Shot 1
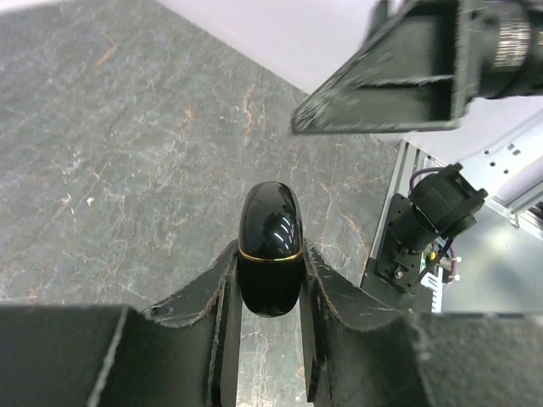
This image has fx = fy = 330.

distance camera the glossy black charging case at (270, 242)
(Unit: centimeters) ~11.5 cm
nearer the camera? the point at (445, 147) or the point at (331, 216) the point at (331, 216)
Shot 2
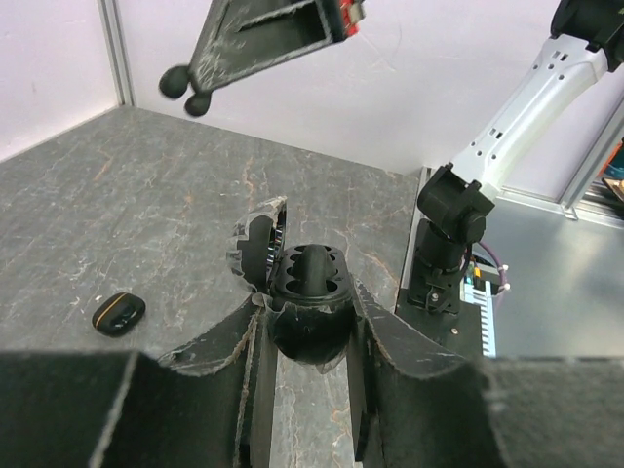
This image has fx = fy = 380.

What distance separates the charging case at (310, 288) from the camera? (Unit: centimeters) ~12.2 cm
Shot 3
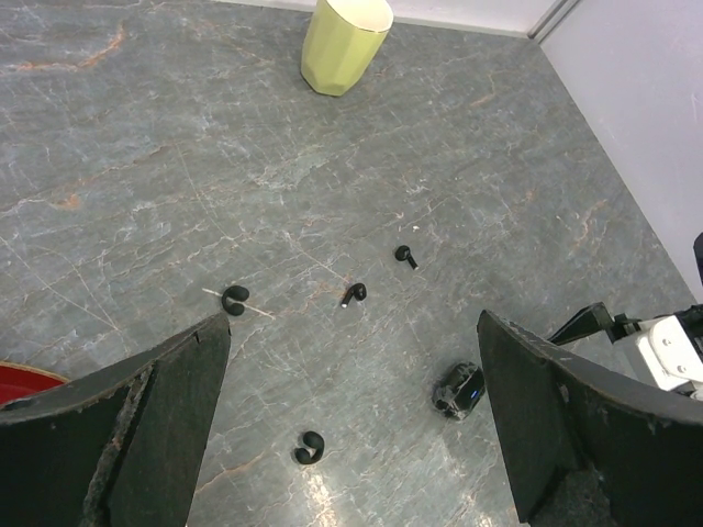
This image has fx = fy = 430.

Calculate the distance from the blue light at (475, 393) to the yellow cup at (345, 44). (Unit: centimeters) ~39.1 cm
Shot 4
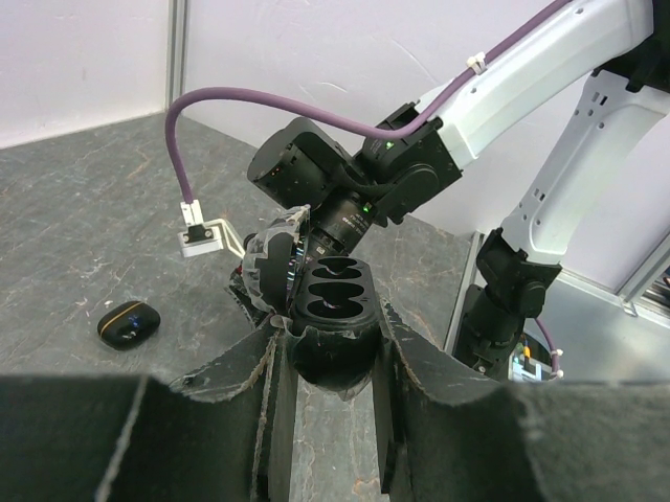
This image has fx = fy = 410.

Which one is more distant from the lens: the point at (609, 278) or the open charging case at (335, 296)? the point at (609, 278)
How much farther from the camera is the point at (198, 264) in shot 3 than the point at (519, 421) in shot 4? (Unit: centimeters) 35.9 cm
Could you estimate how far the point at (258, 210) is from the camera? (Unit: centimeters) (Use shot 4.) ~66.7 cm
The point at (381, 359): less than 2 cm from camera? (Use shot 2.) no
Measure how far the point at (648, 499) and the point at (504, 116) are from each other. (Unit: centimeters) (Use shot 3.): ~71.8 cm
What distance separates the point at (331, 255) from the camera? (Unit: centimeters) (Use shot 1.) ~48.1 cm
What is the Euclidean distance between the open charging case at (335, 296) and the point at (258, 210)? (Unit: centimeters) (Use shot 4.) ~55.1 cm
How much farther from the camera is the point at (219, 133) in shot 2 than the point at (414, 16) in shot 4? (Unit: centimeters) 14.5 cm
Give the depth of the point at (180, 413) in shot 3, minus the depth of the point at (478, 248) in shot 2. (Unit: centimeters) -52.3 cm
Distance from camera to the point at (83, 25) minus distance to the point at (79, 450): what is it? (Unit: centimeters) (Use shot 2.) ~74.3 cm
